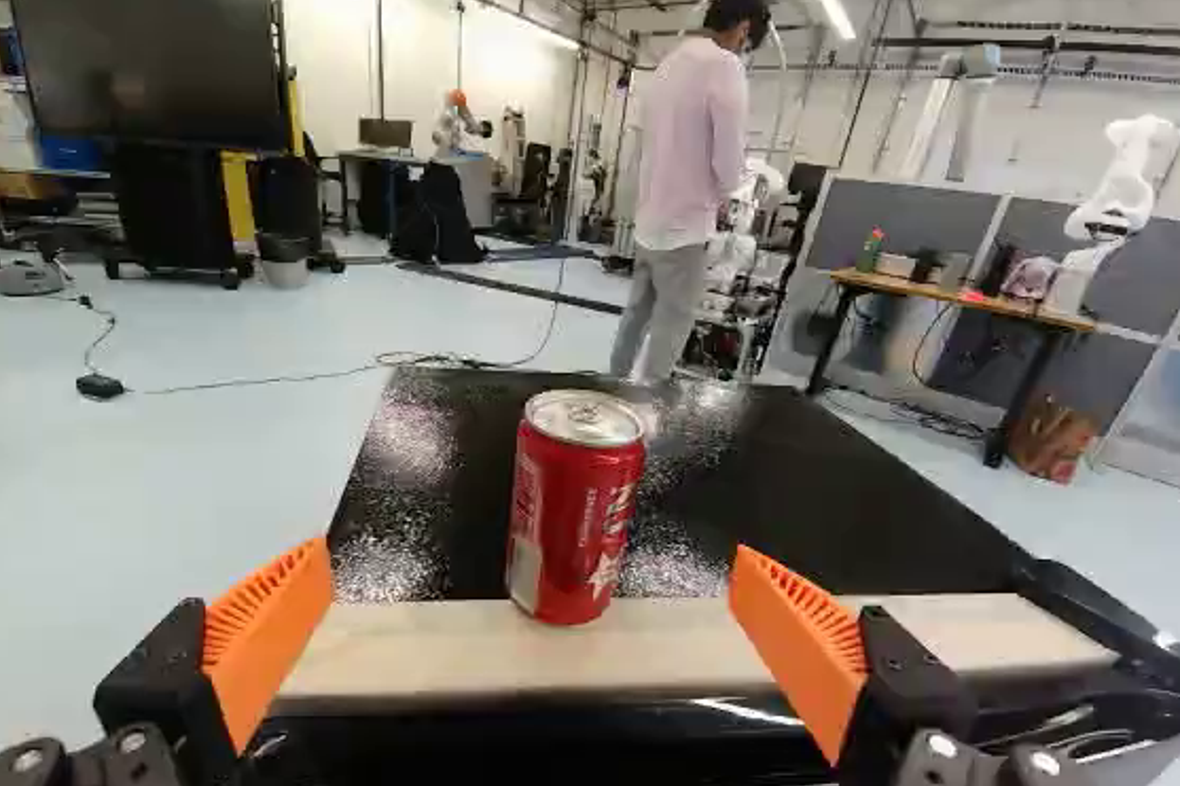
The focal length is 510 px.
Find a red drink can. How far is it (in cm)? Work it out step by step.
Pixel: (573, 513)
Endpoints: (512, 501), (632, 513)
Apparent span = sqrt((632 - 512)^2 + (513 - 501)^2) = 121 px
True span ≈ 5.7 cm
Depth = focal length * true span / apparent span = 510 * 5.7 / 121 = 24.0 cm
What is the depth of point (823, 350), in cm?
298.4
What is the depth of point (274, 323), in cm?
320.7
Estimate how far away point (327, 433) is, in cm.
200.8
